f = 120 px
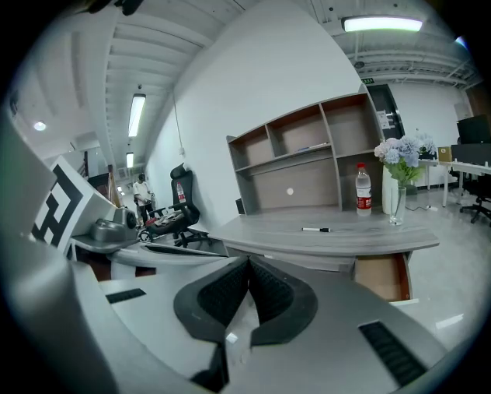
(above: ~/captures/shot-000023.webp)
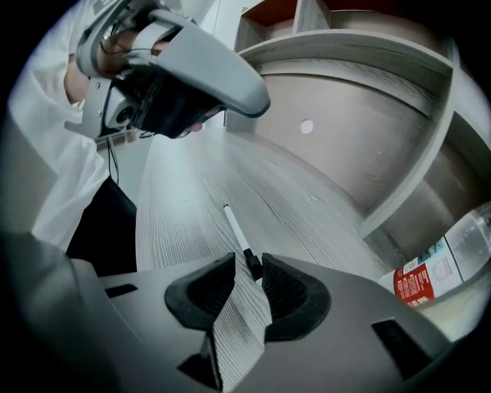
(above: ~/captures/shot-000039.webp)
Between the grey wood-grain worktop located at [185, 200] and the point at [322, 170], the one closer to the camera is the grey wood-grain worktop located at [185, 200].
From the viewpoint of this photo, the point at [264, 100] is 6.6 centimetres away.
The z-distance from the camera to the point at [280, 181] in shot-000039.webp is 25.1 centimetres.
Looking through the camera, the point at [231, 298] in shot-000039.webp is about 9.2 centimetres away.
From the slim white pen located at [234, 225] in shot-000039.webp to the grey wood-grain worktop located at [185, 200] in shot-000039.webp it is 9.0 centimetres.
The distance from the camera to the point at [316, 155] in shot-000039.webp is 32.7 centimetres.
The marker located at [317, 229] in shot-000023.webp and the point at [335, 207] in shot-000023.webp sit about 25.7 centimetres from each other.
